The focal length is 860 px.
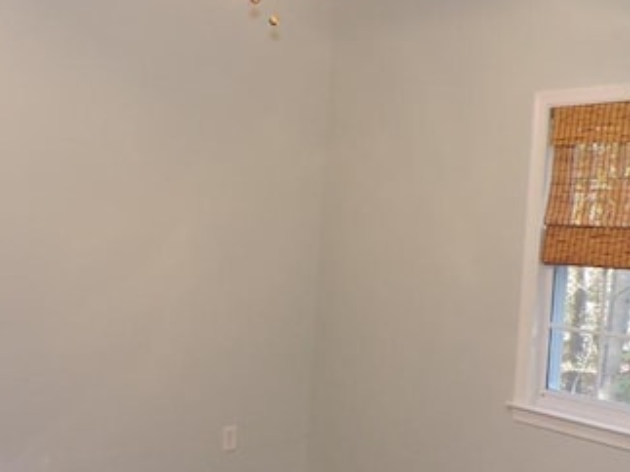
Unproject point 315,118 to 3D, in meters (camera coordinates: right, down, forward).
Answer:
(0.00, -0.61, 4.49)

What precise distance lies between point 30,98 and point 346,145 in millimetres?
1616

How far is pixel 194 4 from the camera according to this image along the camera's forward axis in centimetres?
401

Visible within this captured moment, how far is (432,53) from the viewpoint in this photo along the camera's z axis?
13.1 ft

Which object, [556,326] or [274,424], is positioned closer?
[556,326]

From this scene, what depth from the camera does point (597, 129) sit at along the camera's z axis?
3.34 metres

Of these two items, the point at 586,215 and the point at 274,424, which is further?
the point at 274,424

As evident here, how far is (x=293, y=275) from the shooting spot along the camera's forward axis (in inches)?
175

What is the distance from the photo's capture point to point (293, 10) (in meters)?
4.39

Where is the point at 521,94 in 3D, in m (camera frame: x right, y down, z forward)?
(0.85, -0.58, 3.62)

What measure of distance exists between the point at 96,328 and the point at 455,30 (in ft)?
6.82

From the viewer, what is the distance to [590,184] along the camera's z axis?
11.1 feet

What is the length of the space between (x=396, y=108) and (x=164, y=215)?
1219 mm

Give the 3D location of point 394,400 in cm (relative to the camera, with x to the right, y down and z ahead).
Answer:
(38, 78, 407)

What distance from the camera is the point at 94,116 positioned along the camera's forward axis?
372 centimetres

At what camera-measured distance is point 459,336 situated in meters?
3.79

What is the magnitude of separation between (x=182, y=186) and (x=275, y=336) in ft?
3.10

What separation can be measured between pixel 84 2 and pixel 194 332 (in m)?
1.58

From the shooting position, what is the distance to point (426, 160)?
3997mm

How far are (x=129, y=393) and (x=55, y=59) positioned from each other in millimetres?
1516

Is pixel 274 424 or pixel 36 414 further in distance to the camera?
pixel 274 424
